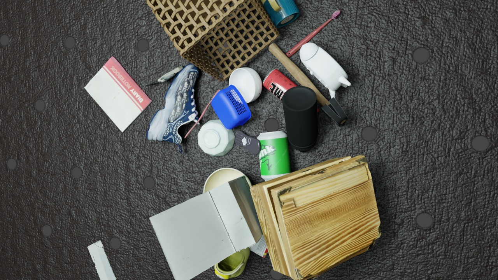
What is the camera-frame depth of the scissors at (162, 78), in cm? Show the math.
Opposite edges: (147, 86), (182, 66)
Real size across the view ≈ 12.9 cm
Apparent size = √((182 - 147)² + (86 - 66)²) = 40 px
Focal length ≈ 360 px
Depth = focal length · real size / apparent size = 360 · 12.9 / 40 = 116.1 cm
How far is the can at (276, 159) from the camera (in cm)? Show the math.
Opposite edges: (271, 131), (276, 177)
Real size across the view ≈ 13.4 cm
Apparent size = √((276 - 271)² + (177 - 131)²) = 46 px
Depth = focal length · real size / apparent size = 360 · 13.4 / 46 = 104.9 cm
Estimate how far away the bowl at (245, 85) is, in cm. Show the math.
Opposite edges: (233, 70), (259, 96)
Real size across the view ≈ 10.6 cm
Apparent size = √((259 - 233)² + (96 - 70)²) = 37 px
Depth = focal length · real size / apparent size = 360 · 10.6 / 37 = 103.1 cm
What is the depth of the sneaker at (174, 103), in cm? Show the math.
Opposite edges: (193, 64), (157, 140)
Real size across the view ≈ 26.0 cm
Apparent size = √((193 - 157)² + (140 - 64)²) = 84 px
Depth = focal length · real size / apparent size = 360 · 26.0 / 84 = 111.4 cm
